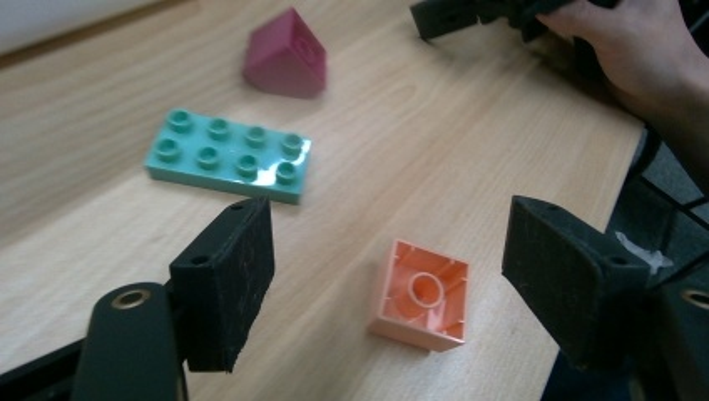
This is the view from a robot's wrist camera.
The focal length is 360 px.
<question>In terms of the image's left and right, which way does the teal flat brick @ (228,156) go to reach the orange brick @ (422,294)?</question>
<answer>Right</answer>
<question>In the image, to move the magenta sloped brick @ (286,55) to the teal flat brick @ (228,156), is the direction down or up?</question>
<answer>Down</answer>
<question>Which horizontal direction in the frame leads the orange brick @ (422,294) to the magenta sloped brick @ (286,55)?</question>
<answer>Left</answer>
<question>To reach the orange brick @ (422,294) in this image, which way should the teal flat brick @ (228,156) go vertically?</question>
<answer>Down</answer>
